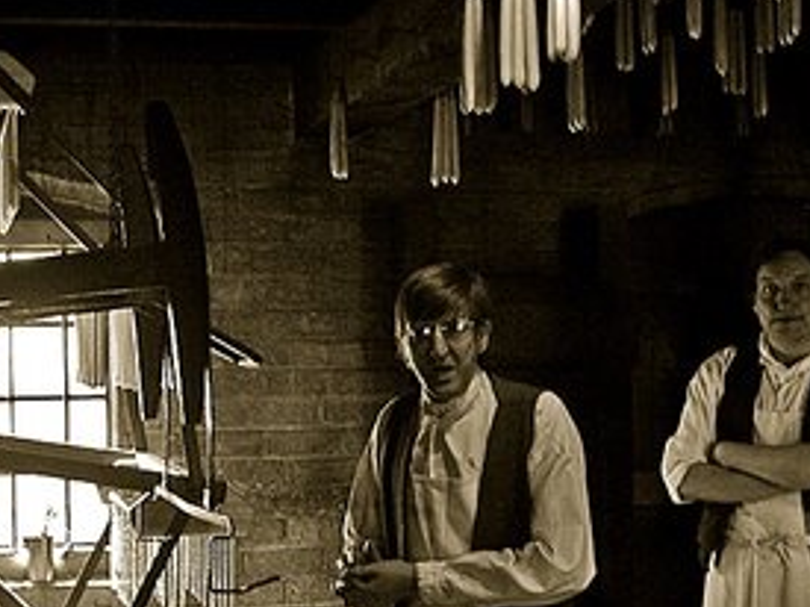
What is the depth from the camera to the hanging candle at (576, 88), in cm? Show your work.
Opposite edges: (575, 58), (579, 133)
Physical size parallel to the image plane ≈ 21.9 cm
Apparent size = √((579 - 575)² + (133 - 58)²) = 75 px
Focal length ≈ 1550 px
Distance = focal length × physical size / apparent size = 1550 × 21.9 / 75 = 452.6 cm
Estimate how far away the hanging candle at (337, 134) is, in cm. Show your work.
Opposite edges: (338, 86), (338, 181)
Physical size parallel to the image plane ≈ 33.1 cm
Apparent size = 181 - 86 = 95 px
Distance = focal length × physical size / apparent size = 1550 × 33.1 / 95 = 540.1 cm
